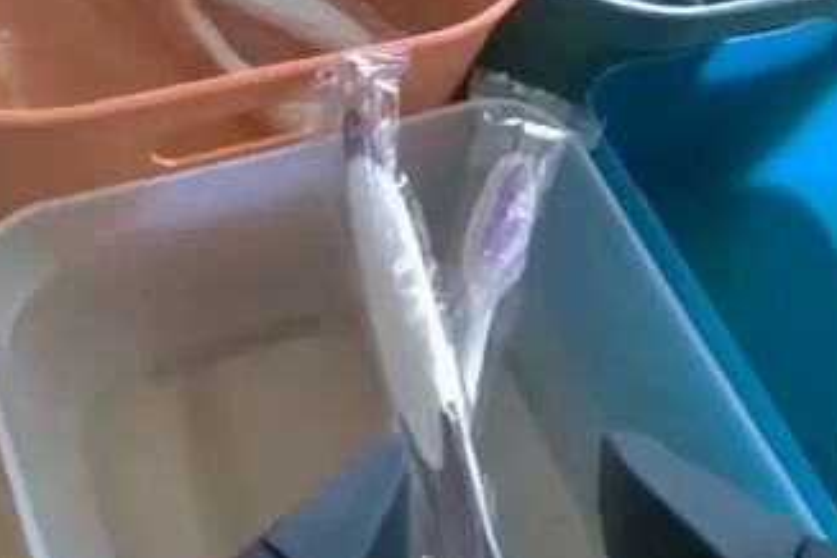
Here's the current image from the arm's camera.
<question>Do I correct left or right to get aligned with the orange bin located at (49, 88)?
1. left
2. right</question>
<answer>1</answer>
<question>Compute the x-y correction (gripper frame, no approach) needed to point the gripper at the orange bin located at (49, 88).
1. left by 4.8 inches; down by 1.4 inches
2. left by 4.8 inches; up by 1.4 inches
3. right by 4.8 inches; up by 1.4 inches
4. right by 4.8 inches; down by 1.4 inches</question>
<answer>2</answer>
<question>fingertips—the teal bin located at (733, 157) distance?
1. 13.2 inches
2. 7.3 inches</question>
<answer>2</answer>
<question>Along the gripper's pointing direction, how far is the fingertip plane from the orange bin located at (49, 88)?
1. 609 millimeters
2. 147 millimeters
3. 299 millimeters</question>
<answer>2</answer>
